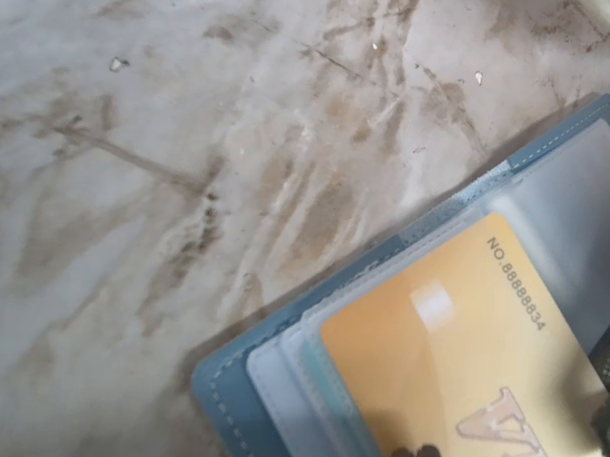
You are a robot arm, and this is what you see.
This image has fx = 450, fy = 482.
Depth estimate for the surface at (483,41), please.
14.4 cm

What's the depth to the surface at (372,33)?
13.7 cm

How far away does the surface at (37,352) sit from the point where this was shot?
10.5 cm

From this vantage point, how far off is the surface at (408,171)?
12.7 cm

